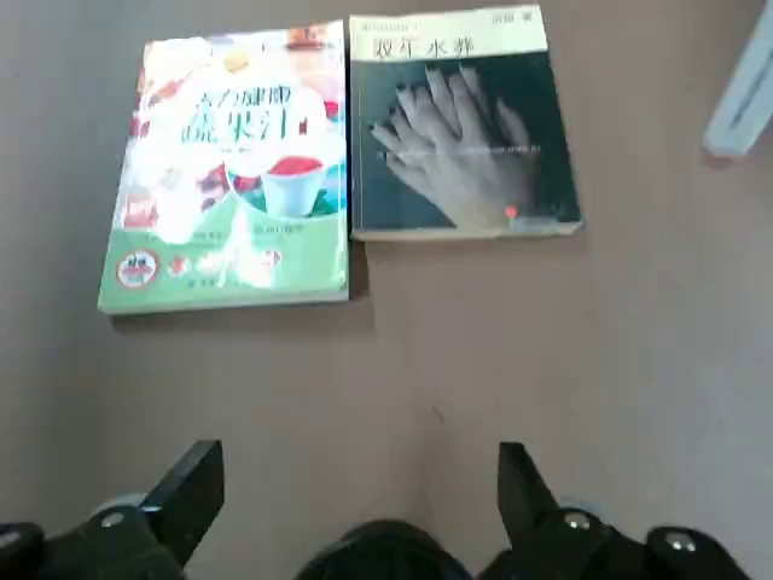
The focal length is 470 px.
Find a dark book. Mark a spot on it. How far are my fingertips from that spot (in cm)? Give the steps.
Where the fingertips would meet: at (363, 448), depth ≈ 15.6 cm
Dark book: at (460, 151), depth ≈ 34.9 cm
Forward = object depth - fingertip depth = 34.9 - 15.6 = 19.3 cm
Right of the fingertips ≈ 6.2 cm
Down from the fingertips ≈ -15.9 cm
Straight-line distance = √(forward² + right² + down²) = √(19.3² + 6.2² + (-15.9)²) = 25.8 cm
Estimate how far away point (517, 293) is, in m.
0.32
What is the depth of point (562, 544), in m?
0.09
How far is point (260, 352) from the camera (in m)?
0.31
